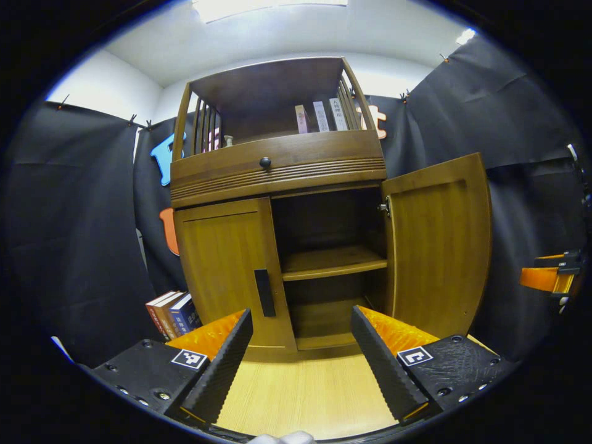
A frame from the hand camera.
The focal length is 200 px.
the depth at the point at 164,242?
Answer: About 903 millimeters.
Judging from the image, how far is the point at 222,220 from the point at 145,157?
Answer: About 977 millimeters.
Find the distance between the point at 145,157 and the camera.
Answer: About 881 millimeters.
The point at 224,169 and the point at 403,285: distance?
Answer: About 513 millimeters.
